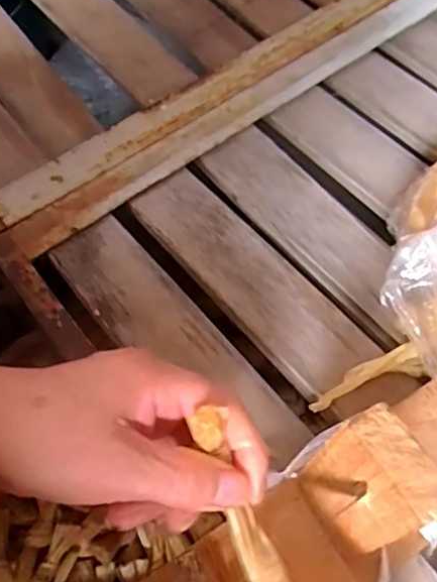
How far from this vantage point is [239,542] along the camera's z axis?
0.844 ft

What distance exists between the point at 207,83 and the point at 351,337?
0.810 feet

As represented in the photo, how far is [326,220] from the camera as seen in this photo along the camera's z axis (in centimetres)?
43.9

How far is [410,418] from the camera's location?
1.142ft

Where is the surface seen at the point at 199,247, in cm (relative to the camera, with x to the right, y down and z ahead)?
(-1.6, -3.3, 41.2)

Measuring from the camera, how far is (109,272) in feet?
1.291

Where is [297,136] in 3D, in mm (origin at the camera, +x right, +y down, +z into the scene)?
(62, -129, 477)

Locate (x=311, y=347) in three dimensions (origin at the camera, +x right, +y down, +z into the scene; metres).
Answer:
(0.055, 0.033, 0.382)

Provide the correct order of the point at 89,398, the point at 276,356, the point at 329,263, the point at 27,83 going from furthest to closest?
1. the point at 27,83
2. the point at 329,263
3. the point at 276,356
4. the point at 89,398

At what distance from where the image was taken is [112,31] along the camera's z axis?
500mm

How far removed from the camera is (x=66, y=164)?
1.411ft

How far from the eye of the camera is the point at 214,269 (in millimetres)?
406

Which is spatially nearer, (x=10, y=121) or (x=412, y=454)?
(x=412, y=454)

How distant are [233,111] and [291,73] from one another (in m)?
0.073

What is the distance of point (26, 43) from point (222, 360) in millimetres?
335

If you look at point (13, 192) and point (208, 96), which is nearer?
point (13, 192)

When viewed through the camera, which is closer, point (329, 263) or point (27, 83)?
point (329, 263)

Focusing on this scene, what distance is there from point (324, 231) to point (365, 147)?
8.8cm

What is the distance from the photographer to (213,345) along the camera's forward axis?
1.242 feet

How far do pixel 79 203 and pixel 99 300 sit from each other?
8.3 centimetres

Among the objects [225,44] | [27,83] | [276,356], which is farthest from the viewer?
[225,44]

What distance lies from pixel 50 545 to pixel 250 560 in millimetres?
247

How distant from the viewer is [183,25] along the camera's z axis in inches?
20.55
